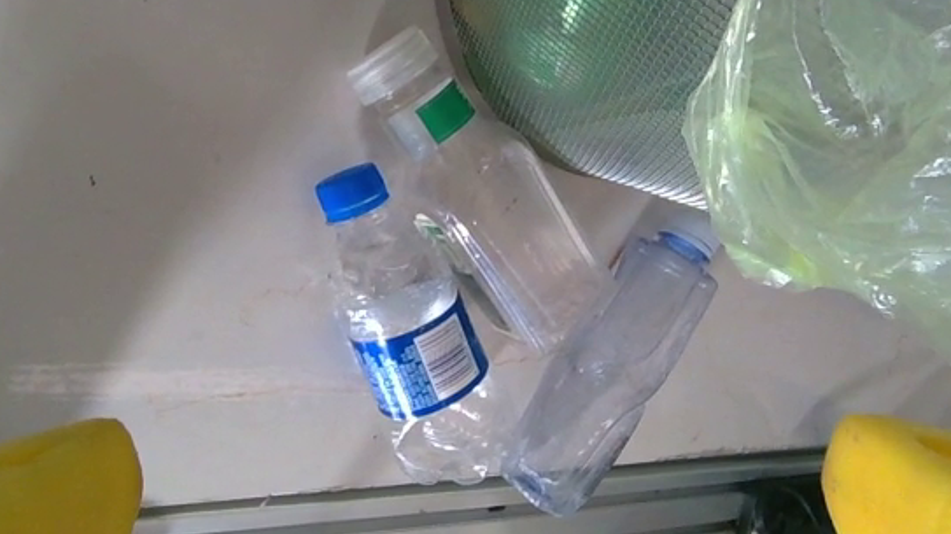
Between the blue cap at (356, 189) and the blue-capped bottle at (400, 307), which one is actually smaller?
The blue cap.

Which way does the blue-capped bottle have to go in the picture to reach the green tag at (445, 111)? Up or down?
Up.

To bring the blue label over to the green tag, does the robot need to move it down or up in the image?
Up.

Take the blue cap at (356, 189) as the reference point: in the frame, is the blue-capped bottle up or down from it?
Down.

